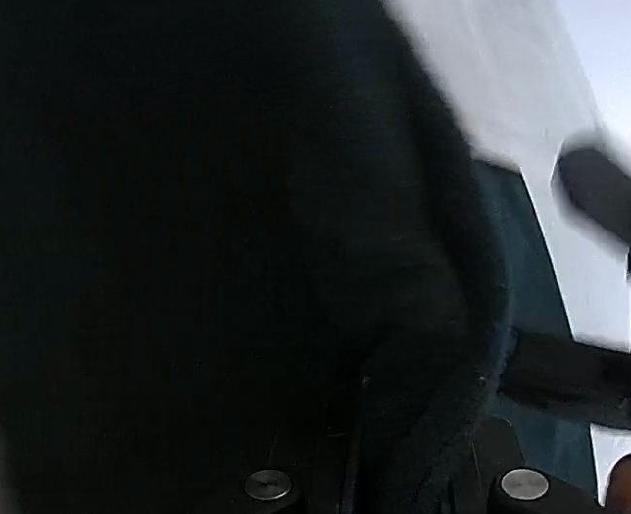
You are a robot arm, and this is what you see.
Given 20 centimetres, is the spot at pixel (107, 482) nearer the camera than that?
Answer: yes
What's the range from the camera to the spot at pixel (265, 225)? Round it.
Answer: The spot at pixel (265, 225) sits about 11 centimetres away.
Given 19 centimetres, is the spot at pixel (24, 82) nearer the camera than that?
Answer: yes
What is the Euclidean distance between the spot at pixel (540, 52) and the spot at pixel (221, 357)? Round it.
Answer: Around 66 centimetres.
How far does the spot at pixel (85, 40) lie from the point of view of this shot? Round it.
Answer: Roughly 12 centimetres.
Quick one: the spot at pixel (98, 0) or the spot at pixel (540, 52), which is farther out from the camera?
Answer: The spot at pixel (540, 52) is further.
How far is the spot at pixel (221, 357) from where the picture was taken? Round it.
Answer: About 12 centimetres from the camera.
